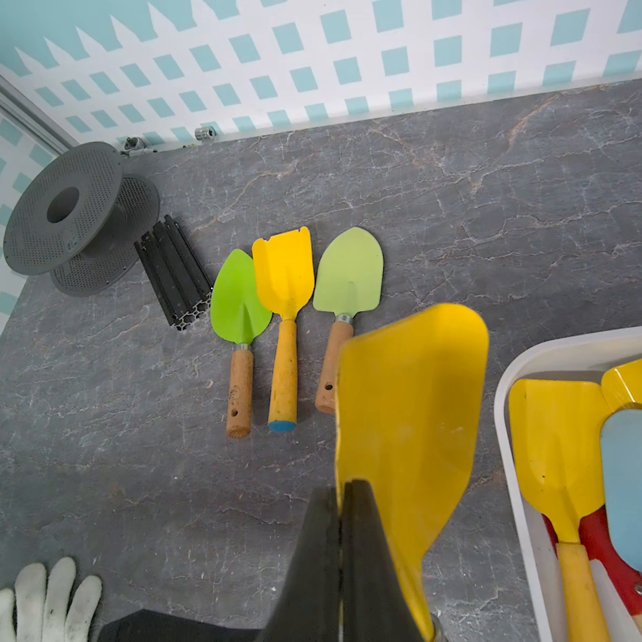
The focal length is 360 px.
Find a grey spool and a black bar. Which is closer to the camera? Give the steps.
Grey spool: pixel (66, 209), depth ≈ 50.4 cm
Black bar: pixel (172, 272), depth ≈ 44.7 cm
Depths: 44.7 < 50.4
Answer: black bar
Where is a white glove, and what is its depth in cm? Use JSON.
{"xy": [45, 594], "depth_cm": 35.4}
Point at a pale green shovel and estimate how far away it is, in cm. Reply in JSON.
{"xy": [350, 272], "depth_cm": 38.6}
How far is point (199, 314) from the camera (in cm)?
42.9
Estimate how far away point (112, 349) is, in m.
0.45
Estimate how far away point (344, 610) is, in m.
0.06
